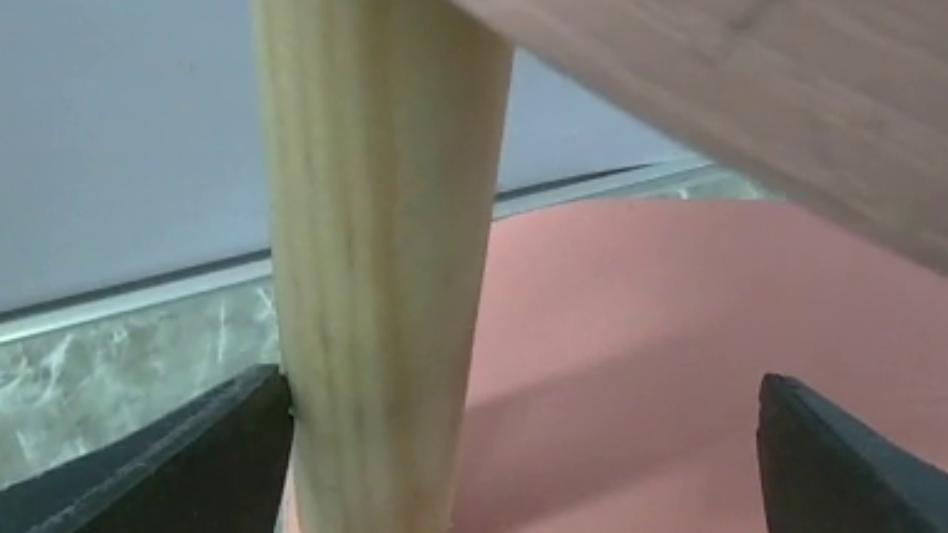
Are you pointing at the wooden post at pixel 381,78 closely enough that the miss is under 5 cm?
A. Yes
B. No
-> B
